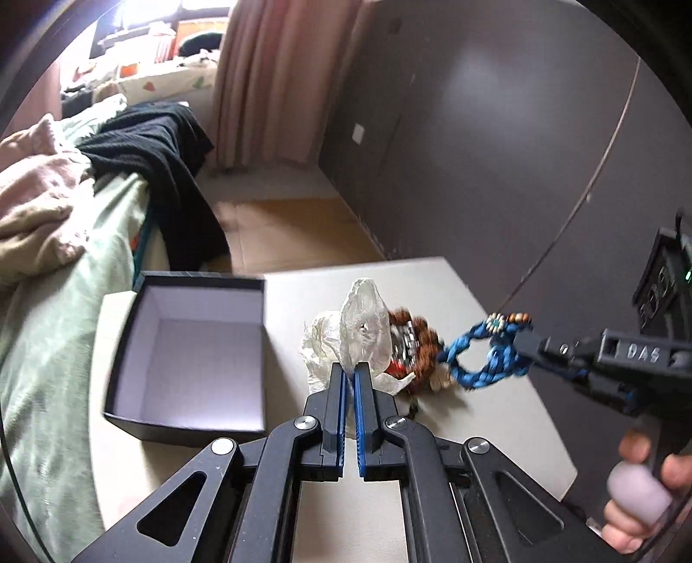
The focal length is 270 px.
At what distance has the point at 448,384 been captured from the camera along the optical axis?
0.223m

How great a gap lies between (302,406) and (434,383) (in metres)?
0.117

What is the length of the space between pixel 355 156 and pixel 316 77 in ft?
1.745

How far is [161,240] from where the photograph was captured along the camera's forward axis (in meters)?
0.542

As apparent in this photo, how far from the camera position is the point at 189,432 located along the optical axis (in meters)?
0.113

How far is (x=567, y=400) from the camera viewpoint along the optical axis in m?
0.457

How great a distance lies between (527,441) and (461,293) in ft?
0.670

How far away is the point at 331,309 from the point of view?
265 millimetres

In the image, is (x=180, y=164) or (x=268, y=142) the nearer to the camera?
(x=180, y=164)

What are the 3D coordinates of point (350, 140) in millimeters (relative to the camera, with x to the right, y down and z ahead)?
(14, -812, 1180)

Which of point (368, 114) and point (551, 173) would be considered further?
point (368, 114)

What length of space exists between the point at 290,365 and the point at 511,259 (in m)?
0.623

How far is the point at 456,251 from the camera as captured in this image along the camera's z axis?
0.758 metres

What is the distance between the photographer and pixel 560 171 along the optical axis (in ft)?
1.338

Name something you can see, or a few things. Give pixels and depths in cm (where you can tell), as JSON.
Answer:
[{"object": "open black box", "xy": [190, 347], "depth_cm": 19.4}, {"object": "clear plastic bag", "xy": [363, 329]}, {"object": "blue braided bracelet", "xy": [485, 355]}, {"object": "desk", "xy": [454, 295], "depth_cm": 32.5}]

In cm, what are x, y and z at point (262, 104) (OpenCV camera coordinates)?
(-45.4, -103.7, 107.2)

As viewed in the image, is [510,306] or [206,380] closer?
[206,380]

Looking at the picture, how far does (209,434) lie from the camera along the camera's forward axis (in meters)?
0.118
